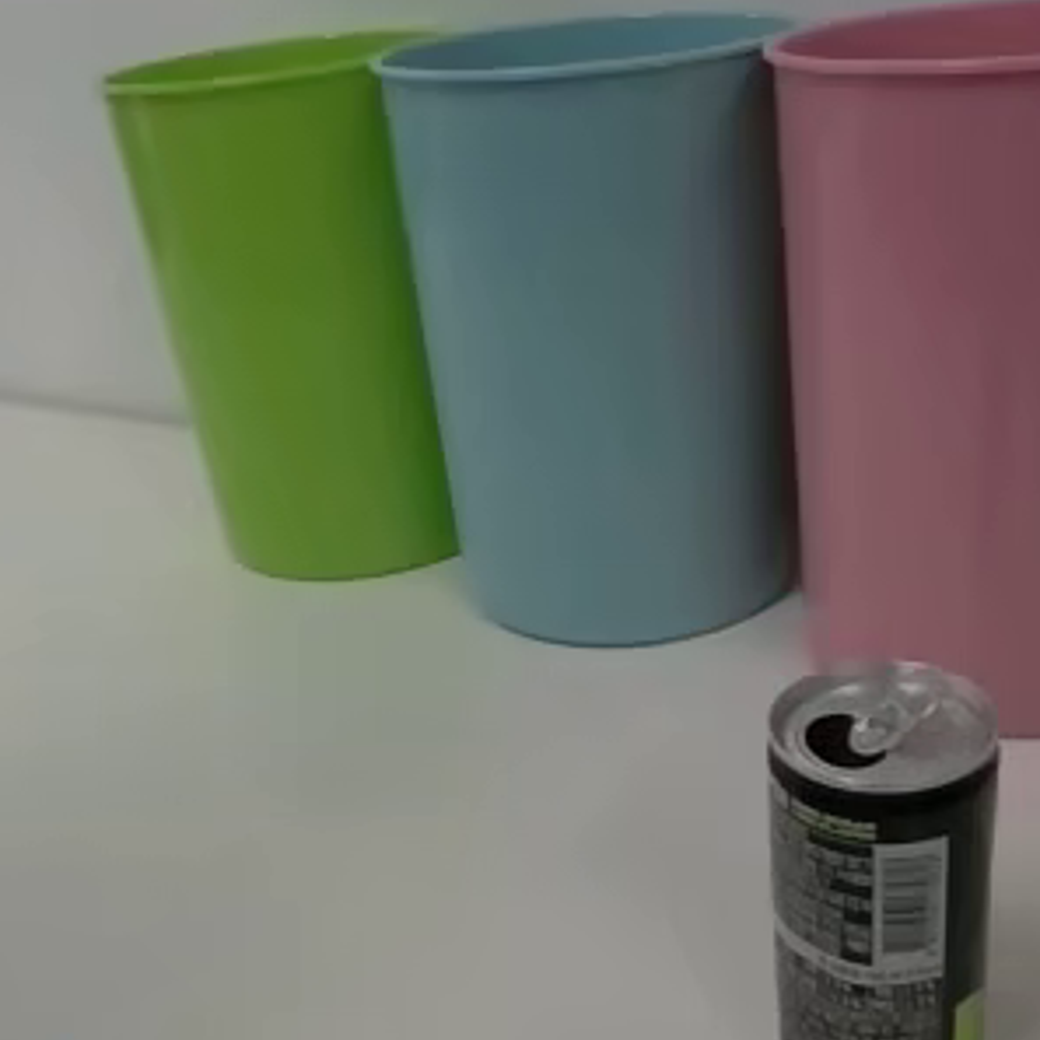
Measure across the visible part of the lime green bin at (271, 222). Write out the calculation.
Real size ≈ 25.5 cm
Edge pixels: (263, 47), (297, 574)
Size in the image = √((297 - 263)² + (574 - 47)²) = 528 px
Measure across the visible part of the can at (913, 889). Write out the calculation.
Real size ≈ 4.9 cm
Edge pixels: (775, 889), (989, 889)
Size in the image = 989 - 775 = 214 px
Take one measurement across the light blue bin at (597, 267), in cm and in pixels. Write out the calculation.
Real size ≈ 26.2 cm
Edge pixels: (577, 21), (593, 640)
Size in the image = √((593 - 577)² + (640 - 21)²) = 619 px
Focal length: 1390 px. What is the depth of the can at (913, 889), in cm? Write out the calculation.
Depth = focal length × real size / size in the image = 1390 × 4.9 / 214 = 31.8 cm
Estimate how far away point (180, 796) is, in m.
0.51
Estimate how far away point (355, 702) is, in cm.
55.2
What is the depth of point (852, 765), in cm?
30.8
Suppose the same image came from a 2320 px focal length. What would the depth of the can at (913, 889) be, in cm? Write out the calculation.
Depth = focal length × real size / size in the image = 2320 × 4.9 / 214 = 53.1 cm
